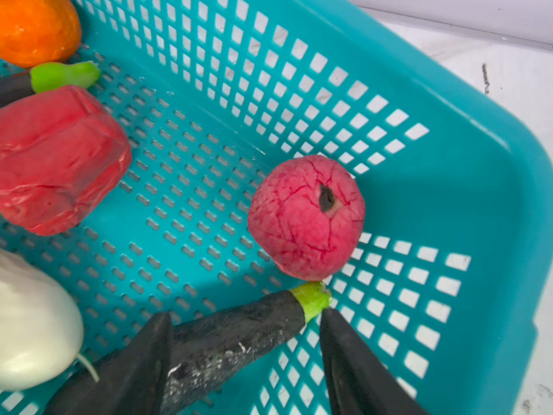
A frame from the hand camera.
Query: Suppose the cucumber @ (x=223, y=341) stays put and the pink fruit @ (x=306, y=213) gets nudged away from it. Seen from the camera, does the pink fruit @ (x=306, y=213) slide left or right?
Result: Right
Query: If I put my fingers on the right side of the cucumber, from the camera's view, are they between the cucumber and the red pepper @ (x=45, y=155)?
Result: No
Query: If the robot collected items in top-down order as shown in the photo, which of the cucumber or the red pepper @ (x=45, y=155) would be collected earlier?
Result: The red pepper
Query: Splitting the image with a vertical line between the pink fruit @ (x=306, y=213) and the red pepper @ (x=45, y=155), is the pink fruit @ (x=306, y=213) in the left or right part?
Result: Right
